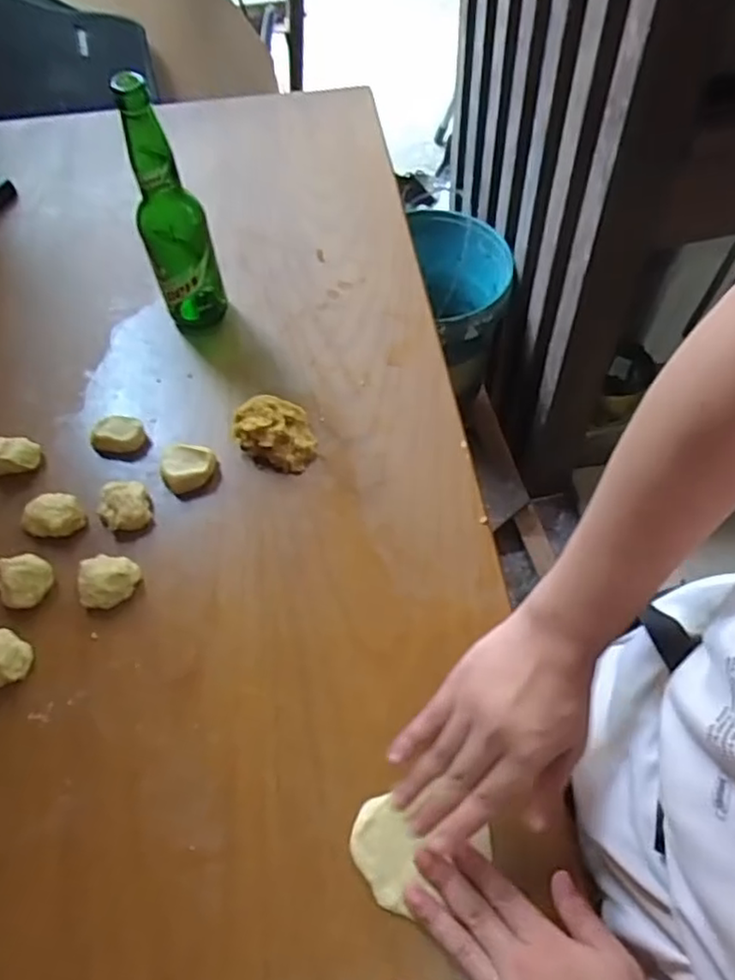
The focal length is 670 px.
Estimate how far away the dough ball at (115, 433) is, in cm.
62.7
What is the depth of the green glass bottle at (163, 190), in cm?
60.8
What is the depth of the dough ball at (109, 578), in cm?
55.3
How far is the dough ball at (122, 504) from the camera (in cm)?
58.8
